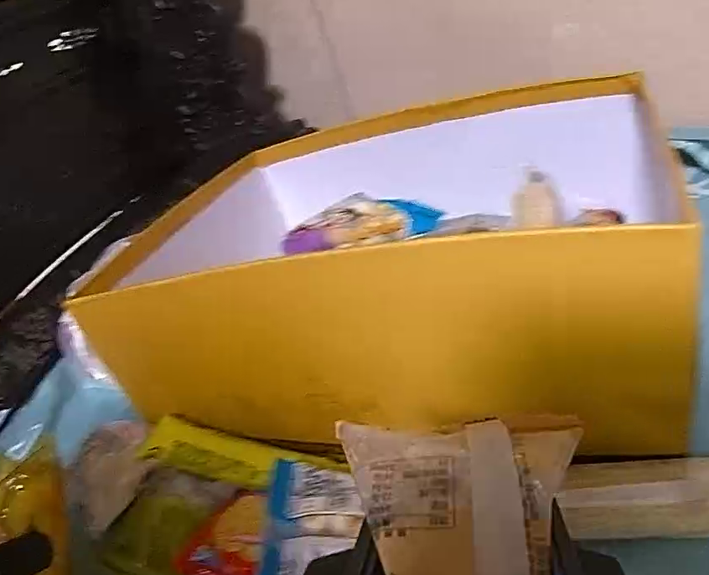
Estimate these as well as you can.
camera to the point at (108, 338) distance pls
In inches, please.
Roughly 11.0 inches.
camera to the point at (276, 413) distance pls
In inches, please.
Roughly 9.8 inches.
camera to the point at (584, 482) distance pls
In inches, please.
Roughly 6.5 inches.
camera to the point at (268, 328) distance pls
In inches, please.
Roughly 8.3 inches.
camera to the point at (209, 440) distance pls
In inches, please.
Roughly 10.2 inches.
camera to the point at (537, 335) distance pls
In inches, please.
Roughly 6.2 inches.
